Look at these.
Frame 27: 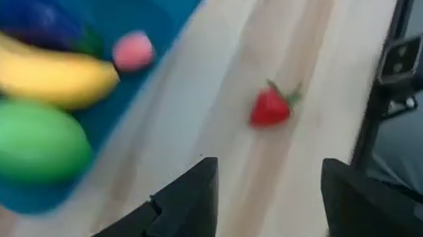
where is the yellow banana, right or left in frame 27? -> Left
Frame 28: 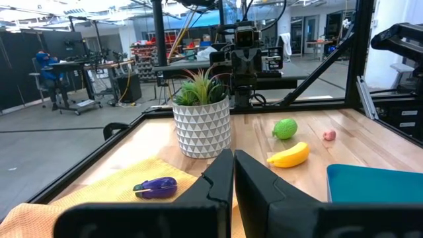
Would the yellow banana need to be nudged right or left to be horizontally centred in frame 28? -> Left
